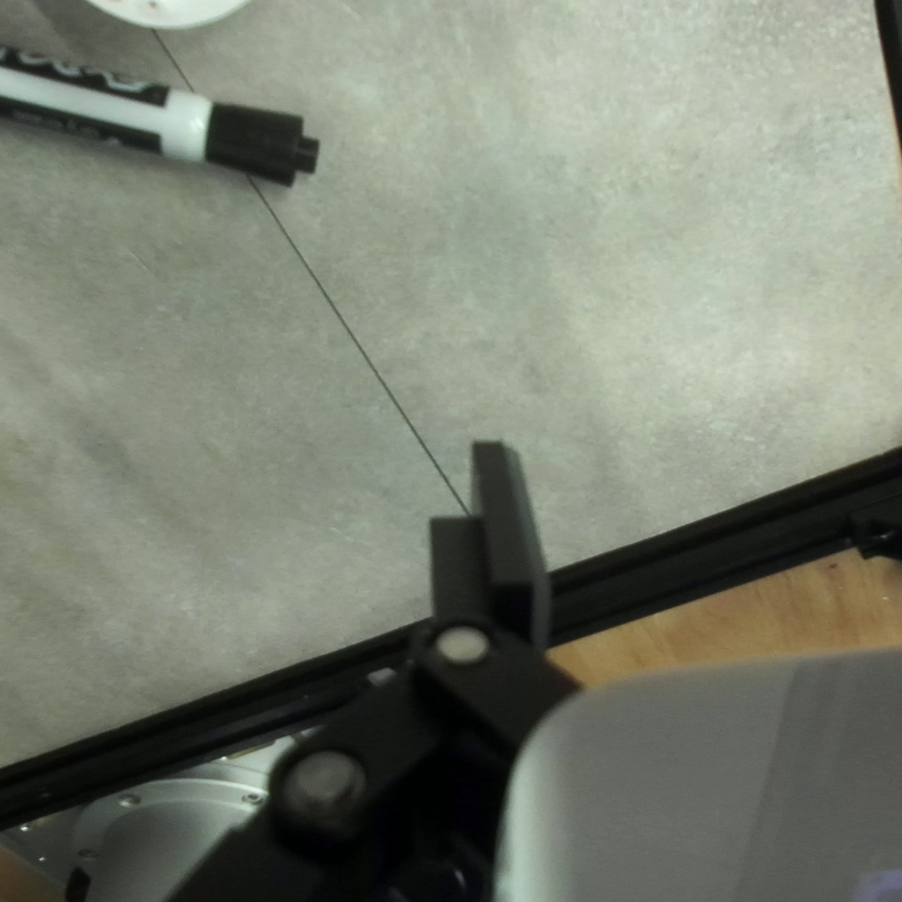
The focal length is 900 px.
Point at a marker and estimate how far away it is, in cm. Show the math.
Position in the image: (33, 88)
Edge pixels: (51, 128), (66, 63)
Span in the image = sqrt((66 - 51)^2 + (128 - 63)^2) = 67 px
Physical span ≈ 1.5 cm
Distance from the camera = focal length * physical span / span in the image = 900 * 1.5 / 67 = 20.1 cm
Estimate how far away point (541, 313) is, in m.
0.267
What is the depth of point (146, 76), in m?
0.223
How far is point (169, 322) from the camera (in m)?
0.261
